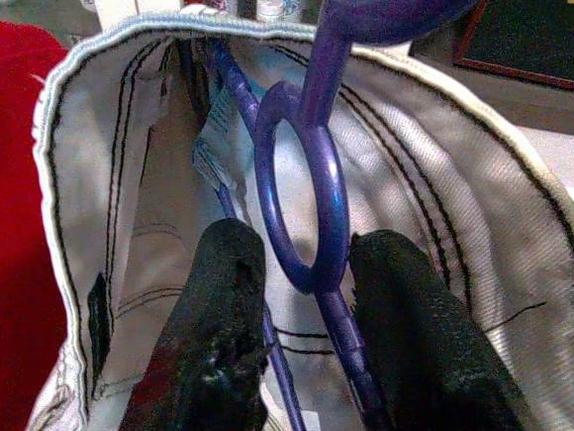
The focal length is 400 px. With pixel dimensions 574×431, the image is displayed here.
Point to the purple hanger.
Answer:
[307,200]

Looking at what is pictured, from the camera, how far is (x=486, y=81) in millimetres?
567

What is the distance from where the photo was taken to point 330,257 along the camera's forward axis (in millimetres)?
84

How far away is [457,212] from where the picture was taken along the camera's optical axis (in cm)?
10.1

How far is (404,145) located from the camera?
101 mm

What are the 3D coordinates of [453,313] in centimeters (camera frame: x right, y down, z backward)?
(2.8, 1.6, -6.8)

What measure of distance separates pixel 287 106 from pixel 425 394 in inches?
2.27

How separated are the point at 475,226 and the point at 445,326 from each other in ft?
0.137

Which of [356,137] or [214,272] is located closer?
[214,272]

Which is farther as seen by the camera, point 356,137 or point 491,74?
point 491,74

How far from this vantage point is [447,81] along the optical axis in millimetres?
79

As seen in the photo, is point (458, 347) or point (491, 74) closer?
point (458, 347)

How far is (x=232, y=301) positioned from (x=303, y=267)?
0.033 meters

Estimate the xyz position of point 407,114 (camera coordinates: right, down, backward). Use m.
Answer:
(0.028, -0.023, -0.093)

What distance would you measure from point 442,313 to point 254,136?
0.208ft

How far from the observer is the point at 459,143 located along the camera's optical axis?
88 mm

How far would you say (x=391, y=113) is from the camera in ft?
0.314

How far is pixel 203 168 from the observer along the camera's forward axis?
0.163m
